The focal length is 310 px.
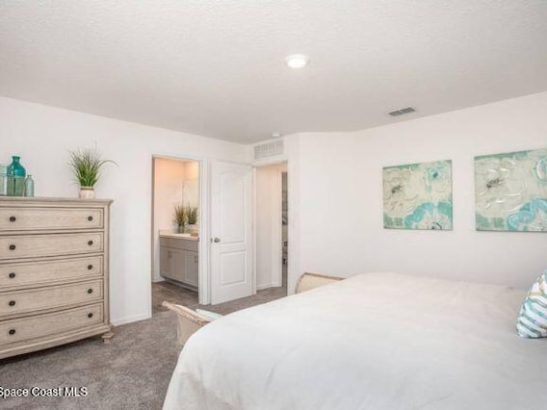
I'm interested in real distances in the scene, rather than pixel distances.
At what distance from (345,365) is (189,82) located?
2319 mm

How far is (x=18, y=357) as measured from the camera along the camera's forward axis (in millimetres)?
2618

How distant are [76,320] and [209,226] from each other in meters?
1.97

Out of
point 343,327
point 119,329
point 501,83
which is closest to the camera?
point 343,327

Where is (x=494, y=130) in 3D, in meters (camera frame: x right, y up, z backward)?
(2.20, 0.74, -3.18)

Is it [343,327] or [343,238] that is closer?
[343,327]

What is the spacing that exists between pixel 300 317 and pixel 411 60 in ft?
6.34

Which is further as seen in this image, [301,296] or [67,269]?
[67,269]

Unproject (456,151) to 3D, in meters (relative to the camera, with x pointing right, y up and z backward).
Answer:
(1.96, 0.57, -3.41)

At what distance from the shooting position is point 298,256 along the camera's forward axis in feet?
13.5

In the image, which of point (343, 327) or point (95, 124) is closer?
point (343, 327)

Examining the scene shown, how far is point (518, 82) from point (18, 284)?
177 inches

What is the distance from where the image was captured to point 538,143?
2957mm

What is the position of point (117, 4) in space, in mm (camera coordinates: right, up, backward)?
(-814, 1043, -1584)

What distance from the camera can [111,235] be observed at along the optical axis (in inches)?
137

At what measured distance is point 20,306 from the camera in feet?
8.18

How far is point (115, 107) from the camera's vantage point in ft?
10.2

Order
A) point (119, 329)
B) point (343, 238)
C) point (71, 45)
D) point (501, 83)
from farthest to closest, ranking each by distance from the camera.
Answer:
point (343, 238) → point (119, 329) → point (501, 83) → point (71, 45)

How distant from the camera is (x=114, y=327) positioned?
3.38 meters

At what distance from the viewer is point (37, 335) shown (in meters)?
2.56

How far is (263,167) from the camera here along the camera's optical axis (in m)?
5.42

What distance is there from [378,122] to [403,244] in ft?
4.97

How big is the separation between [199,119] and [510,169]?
323cm
